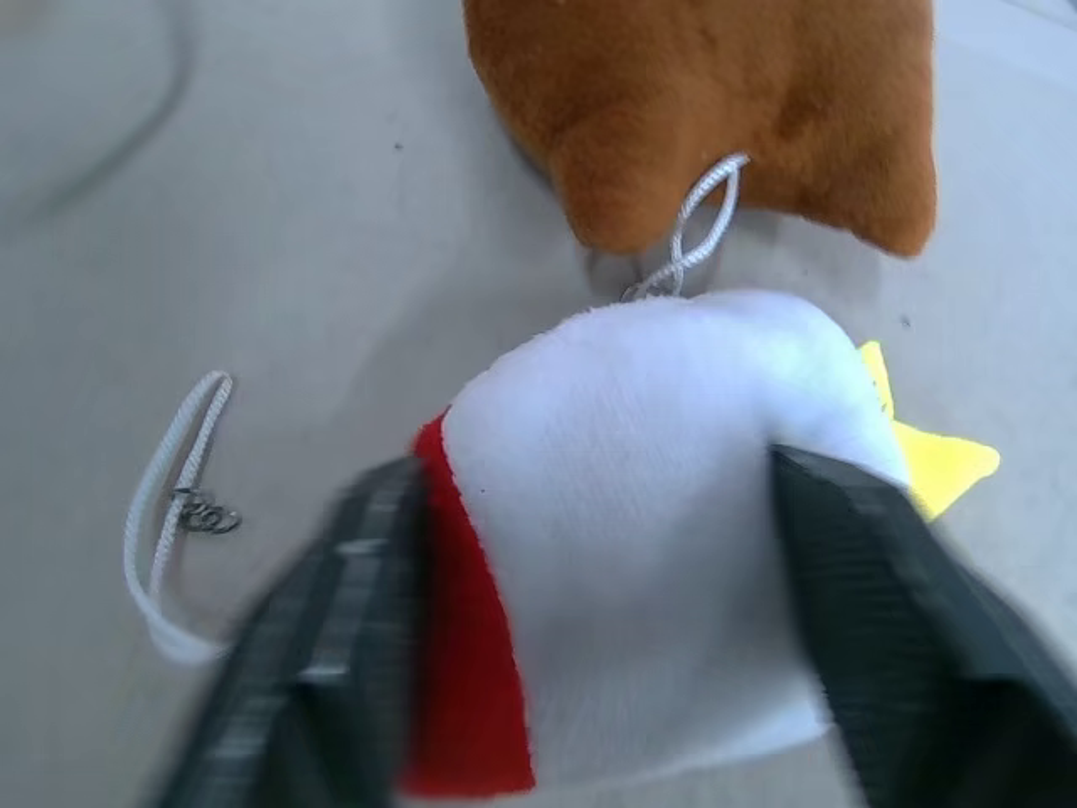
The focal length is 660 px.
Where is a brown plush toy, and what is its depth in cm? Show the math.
Pixel: (626, 96)
Edges: (509, 127), (931, 127)
Size in pixels = 931 - 509 = 422 px
Real size: about 8.3 cm
Distance = focal length * real size / size in pixels = 660 * 8.3 / 422 = 13.0 cm
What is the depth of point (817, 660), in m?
0.083
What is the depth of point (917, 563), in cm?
6.8
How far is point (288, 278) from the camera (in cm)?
12.4
